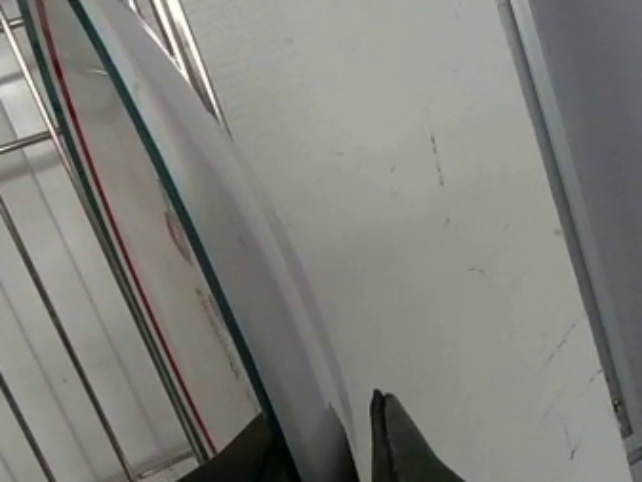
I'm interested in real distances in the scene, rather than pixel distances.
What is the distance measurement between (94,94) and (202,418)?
144 millimetres

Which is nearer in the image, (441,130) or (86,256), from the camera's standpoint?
(86,256)

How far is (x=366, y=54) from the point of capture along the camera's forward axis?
34.2 cm

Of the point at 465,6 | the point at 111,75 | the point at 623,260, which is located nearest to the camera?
the point at 111,75

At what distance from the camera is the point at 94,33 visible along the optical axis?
0.367ft

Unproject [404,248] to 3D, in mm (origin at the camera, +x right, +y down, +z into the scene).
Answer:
(40, 4, 353)

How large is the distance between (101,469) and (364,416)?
0.395 feet

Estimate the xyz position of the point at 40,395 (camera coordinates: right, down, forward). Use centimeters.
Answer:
(-11.2, 6.2, 30.0)

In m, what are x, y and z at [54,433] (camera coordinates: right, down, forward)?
(-0.108, 0.078, 0.302)

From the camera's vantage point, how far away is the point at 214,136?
0.418 ft

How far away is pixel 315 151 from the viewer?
0.337 meters

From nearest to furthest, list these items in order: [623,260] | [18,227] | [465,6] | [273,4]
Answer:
[18,227] → [273,4] → [465,6] → [623,260]

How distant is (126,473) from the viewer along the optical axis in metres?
0.311

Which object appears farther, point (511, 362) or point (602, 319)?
point (602, 319)

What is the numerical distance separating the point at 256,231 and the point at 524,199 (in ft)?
0.906

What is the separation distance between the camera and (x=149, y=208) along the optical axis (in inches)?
10.01

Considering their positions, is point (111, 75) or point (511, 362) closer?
point (111, 75)

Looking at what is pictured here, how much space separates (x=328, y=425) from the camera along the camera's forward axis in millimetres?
112

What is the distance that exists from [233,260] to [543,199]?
295mm

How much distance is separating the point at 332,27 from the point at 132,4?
84mm

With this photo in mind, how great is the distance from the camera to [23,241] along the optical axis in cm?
29.5

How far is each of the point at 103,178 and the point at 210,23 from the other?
0.318ft

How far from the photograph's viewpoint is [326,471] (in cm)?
10.7
